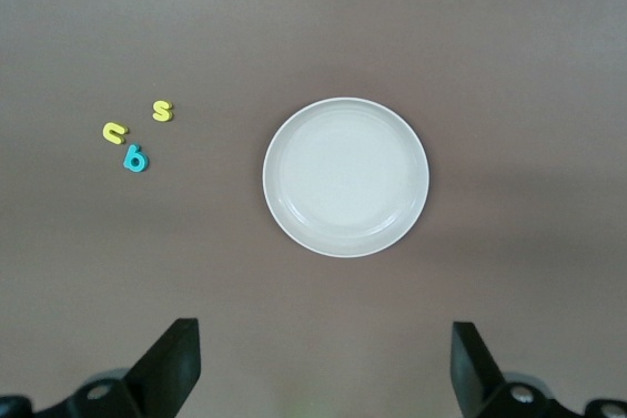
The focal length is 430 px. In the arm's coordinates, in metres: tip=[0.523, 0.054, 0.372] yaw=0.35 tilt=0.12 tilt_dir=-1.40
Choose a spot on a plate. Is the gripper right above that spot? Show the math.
Plate: at (346, 170)
Where the gripper would land: (352, 153)
Offset right in the picture: about -0.007 m
Offset up in the picture: about -0.021 m
Picture right, in the arm's axes = (cos(yaw), sin(yaw)) = (cos(0.35), sin(0.35)) = (0.939, 0.343)
Picture up, in the arm's axes = (-sin(yaw), cos(yaw)) = (-0.343, 0.939)
Move = offset right * picture right + offset up * picture up = -0.007 * (0.939, 0.343) + (-0.021) * (-0.343, 0.939) = (0.001, -0.022) m
New position = tip + move = (0.523, 0.054) + (0.001, -0.022) = (0.524, 0.032) m
Length of the move = sqrt(0.001^2 + (-0.022)^2) = 0.022 m
Lined up (within 0.02 m)? 0.022 >= 0.02, so no
